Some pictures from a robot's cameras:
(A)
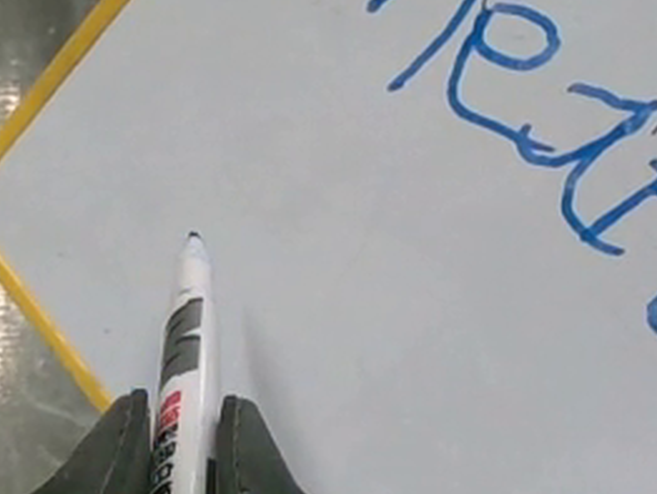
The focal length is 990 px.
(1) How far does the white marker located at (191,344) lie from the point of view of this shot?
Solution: Approximately 16.3 cm.
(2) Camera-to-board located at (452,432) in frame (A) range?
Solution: Approximately 24.9 cm.
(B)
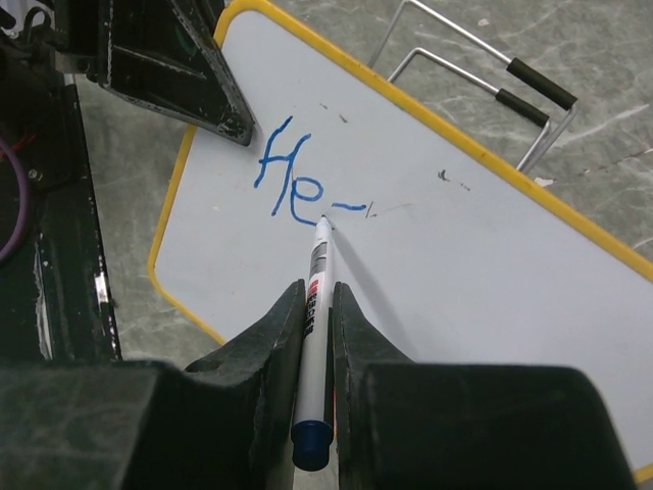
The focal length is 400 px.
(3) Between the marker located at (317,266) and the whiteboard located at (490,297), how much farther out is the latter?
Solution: Approximately 2.7 cm.
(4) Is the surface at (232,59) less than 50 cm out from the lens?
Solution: Yes.
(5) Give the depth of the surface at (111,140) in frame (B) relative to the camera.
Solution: Approximately 42.1 cm.
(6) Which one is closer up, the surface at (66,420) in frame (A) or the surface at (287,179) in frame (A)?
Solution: The surface at (287,179) in frame (A).
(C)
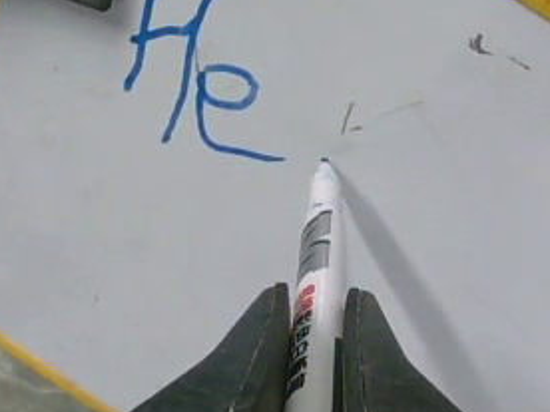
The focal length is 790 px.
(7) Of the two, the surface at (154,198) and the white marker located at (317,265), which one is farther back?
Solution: The surface at (154,198).
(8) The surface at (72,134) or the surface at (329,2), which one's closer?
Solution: The surface at (329,2).
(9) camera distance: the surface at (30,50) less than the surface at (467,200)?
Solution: No.
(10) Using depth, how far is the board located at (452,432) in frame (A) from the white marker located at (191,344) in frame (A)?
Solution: Approximately 10.6 cm.
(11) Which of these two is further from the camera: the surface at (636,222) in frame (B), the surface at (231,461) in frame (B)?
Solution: The surface at (636,222) in frame (B).
